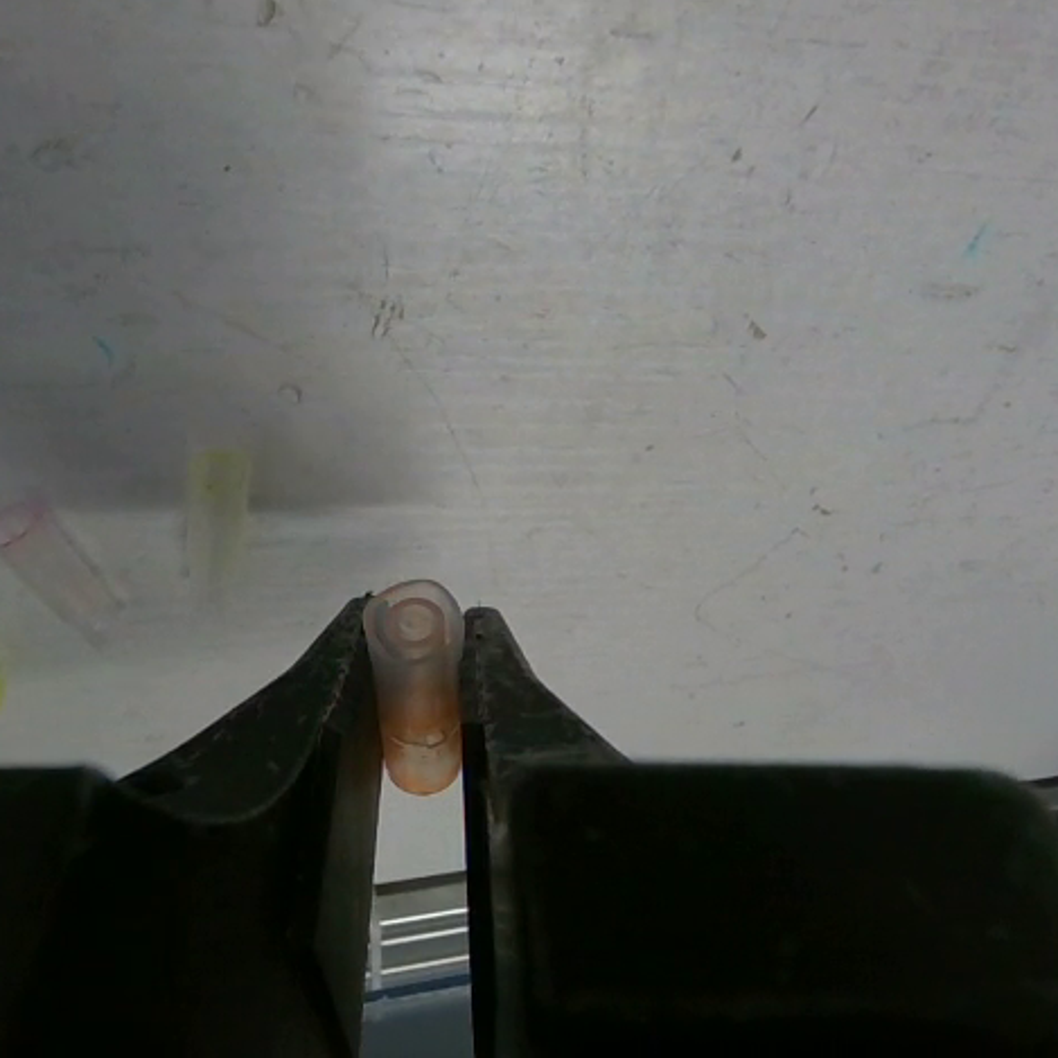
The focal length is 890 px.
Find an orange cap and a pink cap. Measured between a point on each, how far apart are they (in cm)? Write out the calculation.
Orange cap: pixel (413, 693), depth ≈ 12.7 cm
Pink cap: pixel (48, 558), depth ≈ 15.6 cm
Offset across the image ≈ 6.9 cm
Depth offset = 15.6 − 12.7 = 2.9 cm
Straight-line distance = √(offset across the image² + depth offset²) = √(6.9² + 2.9²) = 7.5 cm
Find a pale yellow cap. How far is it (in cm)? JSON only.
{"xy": [217, 508], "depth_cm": 15.7}
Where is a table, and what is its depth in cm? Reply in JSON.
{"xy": [702, 247], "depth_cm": 14.1}
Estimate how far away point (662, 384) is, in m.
0.159
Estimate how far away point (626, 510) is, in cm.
18.1
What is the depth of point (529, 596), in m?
0.194
